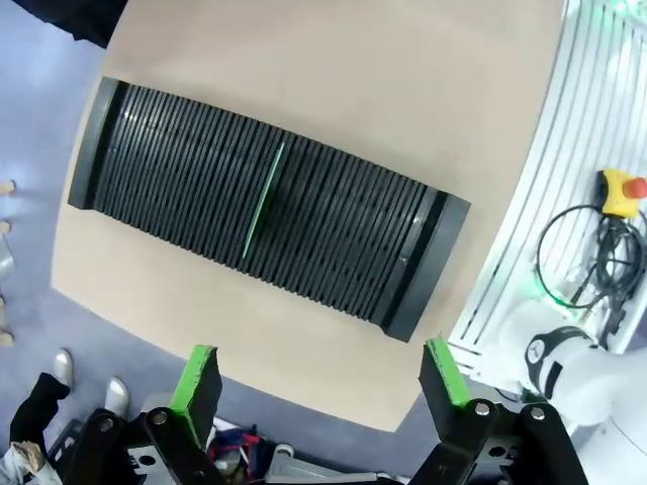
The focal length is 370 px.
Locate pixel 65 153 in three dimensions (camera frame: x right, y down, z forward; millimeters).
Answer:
(-1206, -446, 1377)

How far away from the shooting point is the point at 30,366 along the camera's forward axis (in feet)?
5.346

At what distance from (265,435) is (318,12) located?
5.463ft

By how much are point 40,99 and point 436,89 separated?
6.163 feet

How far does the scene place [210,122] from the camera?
0.405 metres

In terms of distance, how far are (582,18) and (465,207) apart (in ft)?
1.807

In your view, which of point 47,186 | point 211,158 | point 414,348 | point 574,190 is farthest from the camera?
point 47,186

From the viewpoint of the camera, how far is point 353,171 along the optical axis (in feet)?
1.327

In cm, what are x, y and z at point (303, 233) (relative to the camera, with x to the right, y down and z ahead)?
(-2.2, -1.7, 42.3)

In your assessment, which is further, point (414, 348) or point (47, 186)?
point (47, 186)

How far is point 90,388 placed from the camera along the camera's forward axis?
160.8 cm

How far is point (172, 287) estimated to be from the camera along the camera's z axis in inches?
18.17

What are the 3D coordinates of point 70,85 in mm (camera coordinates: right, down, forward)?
(-1191, -768, 1312)

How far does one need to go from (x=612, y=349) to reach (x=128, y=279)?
0.879 meters

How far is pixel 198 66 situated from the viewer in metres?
0.412

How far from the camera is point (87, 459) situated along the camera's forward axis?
0.075 m

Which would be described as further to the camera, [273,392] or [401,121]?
[273,392]

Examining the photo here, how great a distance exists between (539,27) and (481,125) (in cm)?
18.2

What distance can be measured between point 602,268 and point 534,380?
0.264 meters

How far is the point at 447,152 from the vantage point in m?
0.416

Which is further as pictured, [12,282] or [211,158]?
[12,282]

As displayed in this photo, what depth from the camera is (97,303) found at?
1.591 ft

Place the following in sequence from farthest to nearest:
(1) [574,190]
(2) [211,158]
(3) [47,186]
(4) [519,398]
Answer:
(3) [47,186]
(4) [519,398]
(1) [574,190]
(2) [211,158]
